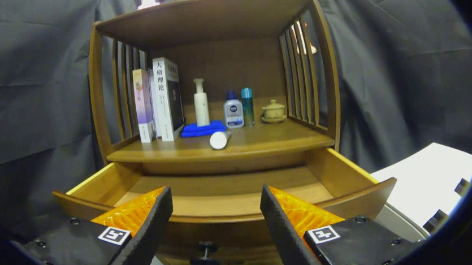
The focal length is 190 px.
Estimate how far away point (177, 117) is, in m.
0.58
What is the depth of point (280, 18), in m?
0.44
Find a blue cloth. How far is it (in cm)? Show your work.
Position in the image: (190, 132)
Endpoints: (181, 132), (224, 125)
Apparent size = sqrt((224 - 181)^2 + (132 - 125)^2) = 44 px
Physical size ≈ 13.0 cm
Distance = focal length * physical size / apparent size = 190 * 13.0 / 44 = 56.1 cm
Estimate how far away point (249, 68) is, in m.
0.67
